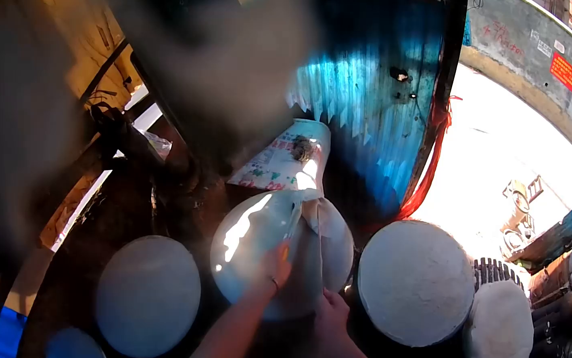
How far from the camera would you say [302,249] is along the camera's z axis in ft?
1.944

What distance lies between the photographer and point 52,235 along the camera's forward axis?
538mm

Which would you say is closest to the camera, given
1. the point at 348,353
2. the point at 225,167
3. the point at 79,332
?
the point at 348,353

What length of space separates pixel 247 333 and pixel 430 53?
99.0cm

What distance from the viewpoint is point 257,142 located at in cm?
104.2

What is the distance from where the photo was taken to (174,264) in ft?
1.955

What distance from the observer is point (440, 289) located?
505 millimetres

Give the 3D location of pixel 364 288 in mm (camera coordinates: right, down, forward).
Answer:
(201, 264, 552)

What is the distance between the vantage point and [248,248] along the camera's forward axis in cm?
61.5

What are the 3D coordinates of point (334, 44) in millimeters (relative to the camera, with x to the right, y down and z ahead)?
(196, -528, 858)

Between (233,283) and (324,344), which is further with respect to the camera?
(233,283)

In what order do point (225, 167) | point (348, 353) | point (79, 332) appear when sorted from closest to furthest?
1. point (348, 353)
2. point (79, 332)
3. point (225, 167)

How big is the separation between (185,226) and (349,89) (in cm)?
87.2

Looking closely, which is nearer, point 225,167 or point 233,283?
point 233,283

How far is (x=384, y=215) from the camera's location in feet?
4.625

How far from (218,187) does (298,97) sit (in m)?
0.566

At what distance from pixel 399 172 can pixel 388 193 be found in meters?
0.181

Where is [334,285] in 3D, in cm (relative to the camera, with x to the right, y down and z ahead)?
(11.9, 24.7, 54.0)

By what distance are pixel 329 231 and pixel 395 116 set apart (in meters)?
0.621

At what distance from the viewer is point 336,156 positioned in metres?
1.267

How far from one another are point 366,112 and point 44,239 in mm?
1331

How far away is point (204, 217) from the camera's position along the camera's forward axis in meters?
0.849
